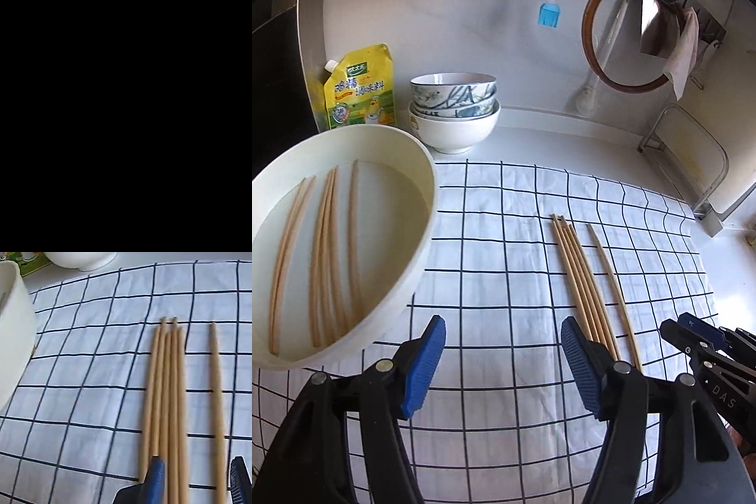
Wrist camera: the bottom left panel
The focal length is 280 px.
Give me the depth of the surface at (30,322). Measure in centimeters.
32.1 centimeters
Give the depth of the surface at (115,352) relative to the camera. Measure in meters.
0.280 meters
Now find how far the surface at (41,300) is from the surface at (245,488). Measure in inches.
14.7 inches
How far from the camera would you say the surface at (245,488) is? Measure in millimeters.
86 millimeters
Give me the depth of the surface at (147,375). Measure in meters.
0.249 meters
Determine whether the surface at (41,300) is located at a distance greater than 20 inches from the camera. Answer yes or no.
no
